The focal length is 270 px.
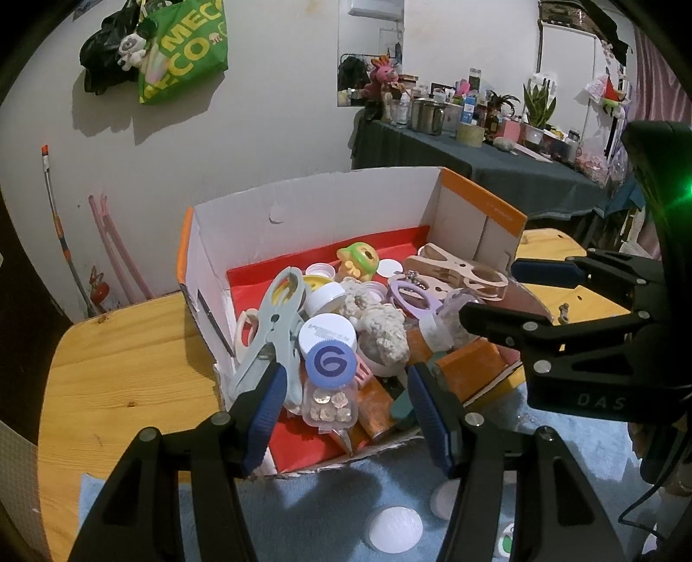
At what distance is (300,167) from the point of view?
1.032m

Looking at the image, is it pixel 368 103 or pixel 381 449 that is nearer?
pixel 381 449

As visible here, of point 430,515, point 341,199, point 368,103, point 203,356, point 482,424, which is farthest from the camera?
point 368,103

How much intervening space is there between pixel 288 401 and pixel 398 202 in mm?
243

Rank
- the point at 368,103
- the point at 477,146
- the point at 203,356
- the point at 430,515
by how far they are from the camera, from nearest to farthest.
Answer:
the point at 430,515 < the point at 203,356 < the point at 477,146 < the point at 368,103

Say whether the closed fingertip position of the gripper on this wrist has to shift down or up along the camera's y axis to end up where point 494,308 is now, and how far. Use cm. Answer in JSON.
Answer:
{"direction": "up", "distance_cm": 3.1}

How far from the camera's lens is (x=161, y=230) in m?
0.942

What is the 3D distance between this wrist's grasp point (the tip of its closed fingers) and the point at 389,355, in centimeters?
4.5

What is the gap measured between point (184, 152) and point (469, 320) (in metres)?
1.117

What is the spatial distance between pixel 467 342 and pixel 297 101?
106.3cm

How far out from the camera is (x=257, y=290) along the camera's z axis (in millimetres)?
274

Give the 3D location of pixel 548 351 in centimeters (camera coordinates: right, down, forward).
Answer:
(8.2, 2.1, 8.4)

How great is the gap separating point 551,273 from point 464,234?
0.148 metres

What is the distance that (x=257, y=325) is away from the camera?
219mm

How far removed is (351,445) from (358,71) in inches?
49.61

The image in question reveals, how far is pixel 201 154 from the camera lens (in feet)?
2.674

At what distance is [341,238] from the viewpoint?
29.3 centimetres

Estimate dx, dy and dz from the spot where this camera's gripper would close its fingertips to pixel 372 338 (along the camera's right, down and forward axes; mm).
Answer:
(17, -9, 44)

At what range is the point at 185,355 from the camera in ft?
0.741

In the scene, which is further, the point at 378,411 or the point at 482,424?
the point at 378,411

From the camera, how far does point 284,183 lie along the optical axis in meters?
0.225

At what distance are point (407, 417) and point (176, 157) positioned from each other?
113.6cm

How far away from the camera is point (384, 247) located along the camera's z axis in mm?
324

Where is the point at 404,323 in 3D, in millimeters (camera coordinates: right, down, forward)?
(47, 19, 214)

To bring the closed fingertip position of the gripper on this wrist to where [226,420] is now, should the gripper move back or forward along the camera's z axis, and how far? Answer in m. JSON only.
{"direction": "back", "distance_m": 0.058}

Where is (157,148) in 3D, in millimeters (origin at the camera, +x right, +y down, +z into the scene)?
(-738, -590, 708)

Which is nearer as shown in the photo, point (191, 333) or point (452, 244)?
point (191, 333)
